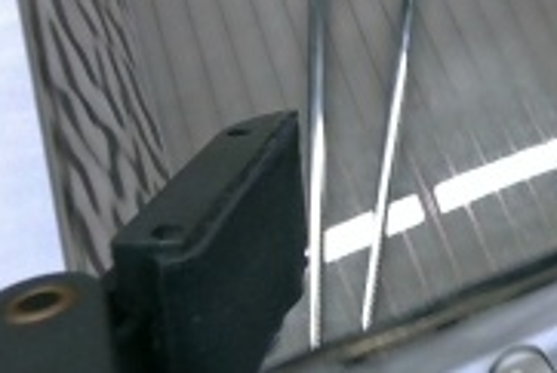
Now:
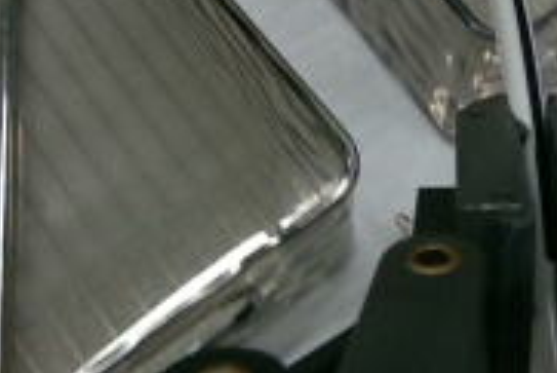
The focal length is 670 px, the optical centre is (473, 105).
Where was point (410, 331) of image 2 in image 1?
on the gripper
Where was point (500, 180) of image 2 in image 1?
on the gripper
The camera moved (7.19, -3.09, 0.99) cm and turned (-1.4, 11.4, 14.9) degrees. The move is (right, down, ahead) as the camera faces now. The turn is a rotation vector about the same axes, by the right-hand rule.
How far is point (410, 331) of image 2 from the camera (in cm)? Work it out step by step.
Same point in image 1: it moves with the camera, so can't triangulate
Estimated depth ≈ 6.1 cm
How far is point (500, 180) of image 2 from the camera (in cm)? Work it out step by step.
Same point in image 1: it moves with the camera, so can't triangulate
Estimated depth ≈ 8.2 cm
